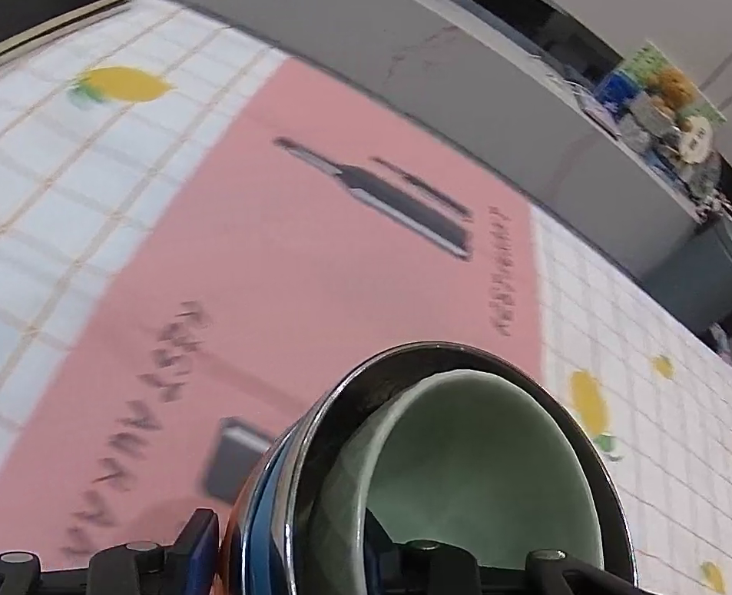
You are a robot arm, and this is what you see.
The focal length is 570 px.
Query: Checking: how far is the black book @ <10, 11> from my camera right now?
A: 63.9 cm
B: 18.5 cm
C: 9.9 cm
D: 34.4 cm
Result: D
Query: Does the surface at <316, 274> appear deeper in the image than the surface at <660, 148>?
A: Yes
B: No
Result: B
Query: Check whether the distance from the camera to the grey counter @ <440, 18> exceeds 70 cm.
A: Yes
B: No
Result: A
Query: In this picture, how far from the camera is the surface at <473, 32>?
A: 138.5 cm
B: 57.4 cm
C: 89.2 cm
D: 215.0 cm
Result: A
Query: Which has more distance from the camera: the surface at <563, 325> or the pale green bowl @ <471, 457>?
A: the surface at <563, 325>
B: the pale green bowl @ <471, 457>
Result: A
